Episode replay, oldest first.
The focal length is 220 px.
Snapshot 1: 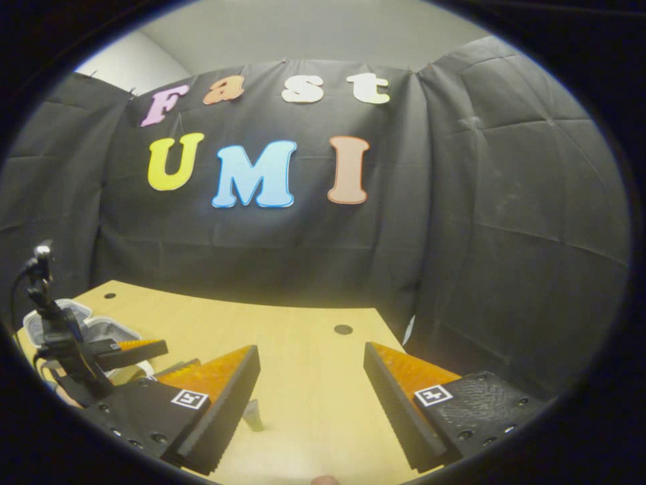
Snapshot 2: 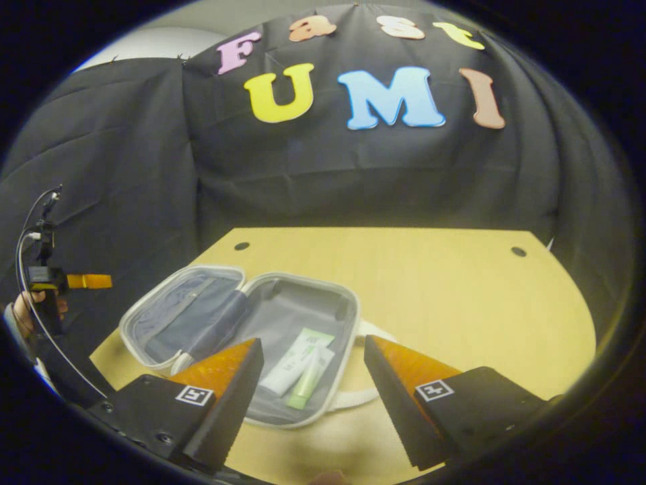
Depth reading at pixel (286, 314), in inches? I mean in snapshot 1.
26.0
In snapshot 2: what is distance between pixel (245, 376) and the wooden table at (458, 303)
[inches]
16.3
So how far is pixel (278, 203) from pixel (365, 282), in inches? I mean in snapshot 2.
23.6
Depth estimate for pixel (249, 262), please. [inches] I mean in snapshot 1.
31.6
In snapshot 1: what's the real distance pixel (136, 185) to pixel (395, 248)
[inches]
50.2
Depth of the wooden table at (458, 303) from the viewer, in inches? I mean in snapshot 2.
14.0
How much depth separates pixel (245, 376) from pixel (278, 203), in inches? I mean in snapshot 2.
32.0
